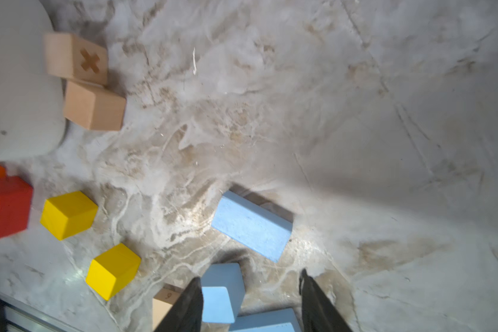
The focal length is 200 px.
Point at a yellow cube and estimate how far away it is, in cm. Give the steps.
Pixel: (113, 268)
Edges: (98, 255), (127, 284)
Size in pixels = √((127 - 98)² + (284 - 255)²) = 41 px
Physical size ≈ 3.8 cm
Distance = focal length × physical size / size in pixels = 200 × 3.8 / 41 = 18.5 cm
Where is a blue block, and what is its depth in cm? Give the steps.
Pixel: (254, 226)
Edges: (217, 208), (286, 244)
Size in pixels = √((286 - 217)² + (244 - 208)²) = 78 px
Physical size ≈ 5.9 cm
Distance = focal length × physical size / size in pixels = 200 × 5.9 / 78 = 15.1 cm
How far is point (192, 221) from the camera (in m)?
0.186
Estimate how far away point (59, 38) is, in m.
0.154
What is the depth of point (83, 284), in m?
0.240
